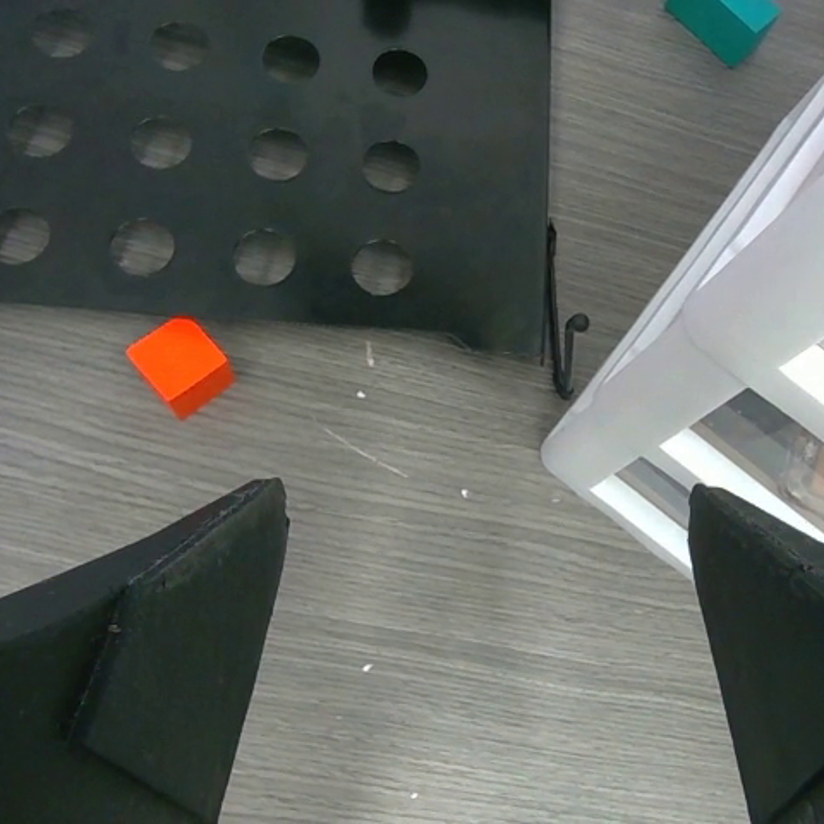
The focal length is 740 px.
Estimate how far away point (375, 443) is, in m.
0.28
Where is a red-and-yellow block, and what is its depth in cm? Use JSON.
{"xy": [177, 356], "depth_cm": 25.4}
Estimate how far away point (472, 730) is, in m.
0.26
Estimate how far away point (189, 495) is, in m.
0.27
